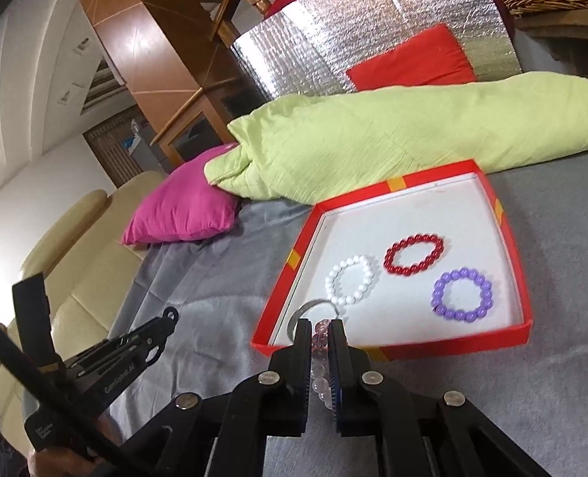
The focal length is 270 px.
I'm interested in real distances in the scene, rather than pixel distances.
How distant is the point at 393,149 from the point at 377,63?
589 mm

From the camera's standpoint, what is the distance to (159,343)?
0.220 meters

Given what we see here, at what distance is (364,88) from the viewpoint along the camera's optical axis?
0.802 m

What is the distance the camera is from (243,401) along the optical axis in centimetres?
6.1

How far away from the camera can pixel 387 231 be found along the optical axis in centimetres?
32.1

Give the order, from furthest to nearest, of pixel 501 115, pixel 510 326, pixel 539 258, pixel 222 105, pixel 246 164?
1. pixel 222 105
2. pixel 246 164
3. pixel 501 115
4. pixel 539 258
5. pixel 510 326

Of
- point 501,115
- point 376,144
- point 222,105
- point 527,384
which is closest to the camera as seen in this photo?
point 527,384

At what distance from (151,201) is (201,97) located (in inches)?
18.45

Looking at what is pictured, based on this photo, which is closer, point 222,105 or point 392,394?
point 392,394

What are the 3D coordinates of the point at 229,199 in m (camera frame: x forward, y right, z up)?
(0.637, -0.160, 0.097)

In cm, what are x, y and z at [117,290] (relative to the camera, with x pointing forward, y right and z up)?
(66.2, -53.5, -14.3)

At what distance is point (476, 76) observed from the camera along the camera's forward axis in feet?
1.865

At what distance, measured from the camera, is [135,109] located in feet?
12.858

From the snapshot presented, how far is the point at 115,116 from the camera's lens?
372.6 cm

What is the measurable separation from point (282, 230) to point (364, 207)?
179mm

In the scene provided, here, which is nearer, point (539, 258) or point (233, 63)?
point (539, 258)

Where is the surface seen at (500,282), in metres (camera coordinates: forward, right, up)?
(0.175, 0.176, -0.035)

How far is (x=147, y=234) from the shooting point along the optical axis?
689 mm

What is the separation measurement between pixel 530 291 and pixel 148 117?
1.399 meters

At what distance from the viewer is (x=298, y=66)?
87.5 cm

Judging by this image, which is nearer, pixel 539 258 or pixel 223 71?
pixel 539 258

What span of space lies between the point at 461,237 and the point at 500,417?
0.616 feet

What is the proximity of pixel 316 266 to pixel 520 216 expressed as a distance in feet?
0.876
